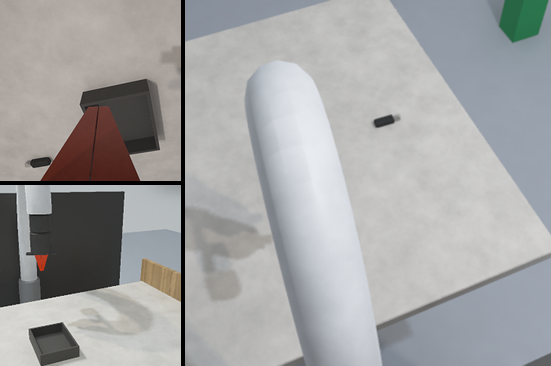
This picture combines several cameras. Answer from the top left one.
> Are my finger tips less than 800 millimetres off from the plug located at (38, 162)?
Yes.
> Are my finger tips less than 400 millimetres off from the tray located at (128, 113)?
Yes.
